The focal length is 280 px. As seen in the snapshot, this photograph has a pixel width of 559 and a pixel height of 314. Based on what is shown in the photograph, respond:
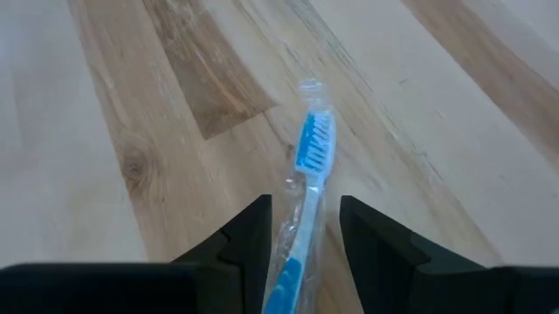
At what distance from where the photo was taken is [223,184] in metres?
0.133

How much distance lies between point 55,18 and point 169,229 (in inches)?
6.36

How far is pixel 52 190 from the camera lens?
14.0 centimetres

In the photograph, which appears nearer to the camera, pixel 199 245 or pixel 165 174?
pixel 199 245

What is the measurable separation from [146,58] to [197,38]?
0.032 metres

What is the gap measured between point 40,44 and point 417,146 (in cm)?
22.4

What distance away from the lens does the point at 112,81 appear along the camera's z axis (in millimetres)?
159

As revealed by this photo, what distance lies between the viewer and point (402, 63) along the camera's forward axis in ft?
0.476

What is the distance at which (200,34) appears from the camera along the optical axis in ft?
0.538

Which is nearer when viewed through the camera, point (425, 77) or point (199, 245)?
point (199, 245)

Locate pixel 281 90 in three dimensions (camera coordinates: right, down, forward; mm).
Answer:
(1, -35, 147)

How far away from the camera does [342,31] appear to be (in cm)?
15.5

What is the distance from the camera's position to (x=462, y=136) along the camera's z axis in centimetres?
12.9

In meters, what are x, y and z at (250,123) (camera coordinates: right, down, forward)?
(-0.014, -0.017, 0.142)

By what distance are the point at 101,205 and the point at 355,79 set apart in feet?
0.456

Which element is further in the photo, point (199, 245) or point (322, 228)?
point (322, 228)

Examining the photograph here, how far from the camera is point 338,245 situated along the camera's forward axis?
11.9 centimetres
